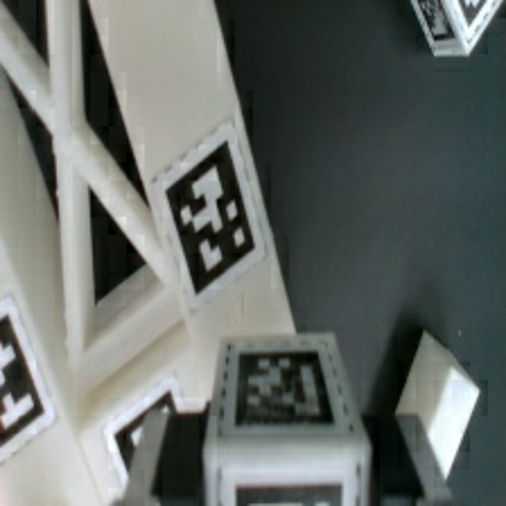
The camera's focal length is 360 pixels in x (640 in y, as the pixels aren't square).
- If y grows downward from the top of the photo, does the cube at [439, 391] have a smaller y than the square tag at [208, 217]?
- No
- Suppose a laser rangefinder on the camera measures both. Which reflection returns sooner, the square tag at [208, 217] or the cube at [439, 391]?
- The square tag
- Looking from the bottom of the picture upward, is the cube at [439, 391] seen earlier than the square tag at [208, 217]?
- Yes
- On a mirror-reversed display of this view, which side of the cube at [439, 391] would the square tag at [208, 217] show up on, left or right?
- Right
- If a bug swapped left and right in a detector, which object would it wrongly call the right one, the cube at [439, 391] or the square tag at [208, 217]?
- The square tag
